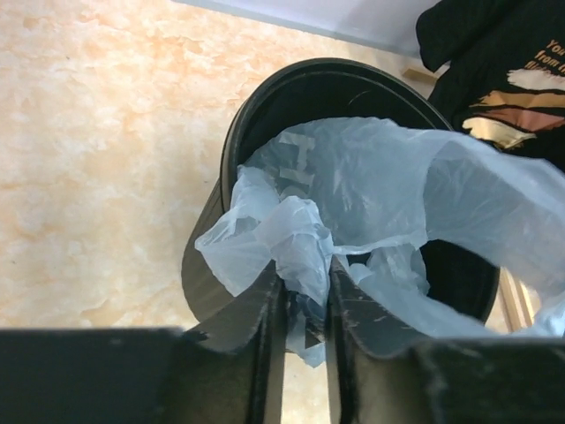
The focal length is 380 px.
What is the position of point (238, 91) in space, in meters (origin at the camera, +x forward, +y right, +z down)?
(0.591, -0.066, -0.185)

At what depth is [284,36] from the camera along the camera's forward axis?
2.214 feet

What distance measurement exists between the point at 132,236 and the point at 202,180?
0.375ft

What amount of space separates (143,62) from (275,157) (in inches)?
12.78

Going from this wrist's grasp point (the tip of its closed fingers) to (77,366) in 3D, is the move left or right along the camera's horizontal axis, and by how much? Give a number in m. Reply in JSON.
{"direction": "left", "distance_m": 0.026}

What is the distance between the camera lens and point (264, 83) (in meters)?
0.257

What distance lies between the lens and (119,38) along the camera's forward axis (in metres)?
0.534

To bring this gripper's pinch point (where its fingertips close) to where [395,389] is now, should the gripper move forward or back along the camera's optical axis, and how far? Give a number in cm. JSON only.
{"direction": "back", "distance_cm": 11.0}

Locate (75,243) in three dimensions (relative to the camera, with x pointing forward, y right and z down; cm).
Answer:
(42.5, -22.4, 3.4)

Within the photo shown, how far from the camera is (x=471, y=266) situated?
0.310 metres

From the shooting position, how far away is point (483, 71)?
0.626 metres

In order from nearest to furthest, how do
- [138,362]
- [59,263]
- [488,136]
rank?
1. [138,362]
2. [59,263]
3. [488,136]

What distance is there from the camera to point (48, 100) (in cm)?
46.5

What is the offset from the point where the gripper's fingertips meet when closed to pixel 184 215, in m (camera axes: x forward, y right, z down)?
(0.339, -0.131, -0.016)

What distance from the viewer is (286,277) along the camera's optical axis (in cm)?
12.4

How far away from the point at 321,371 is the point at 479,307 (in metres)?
0.265

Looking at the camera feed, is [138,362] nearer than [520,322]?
Yes

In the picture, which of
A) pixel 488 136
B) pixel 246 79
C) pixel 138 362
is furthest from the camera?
pixel 488 136

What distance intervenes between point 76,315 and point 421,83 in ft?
2.497

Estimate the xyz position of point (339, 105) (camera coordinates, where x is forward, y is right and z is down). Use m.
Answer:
(0.336, 0.051, -0.094)

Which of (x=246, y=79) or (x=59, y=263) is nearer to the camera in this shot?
(x=59, y=263)

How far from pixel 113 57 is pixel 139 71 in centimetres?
3.6

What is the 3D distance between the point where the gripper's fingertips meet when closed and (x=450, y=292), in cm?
22.0

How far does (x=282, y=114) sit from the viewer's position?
30.2cm

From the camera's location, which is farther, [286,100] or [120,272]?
[120,272]

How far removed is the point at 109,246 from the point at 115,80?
0.223 metres

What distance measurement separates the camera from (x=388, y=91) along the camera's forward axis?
325 mm
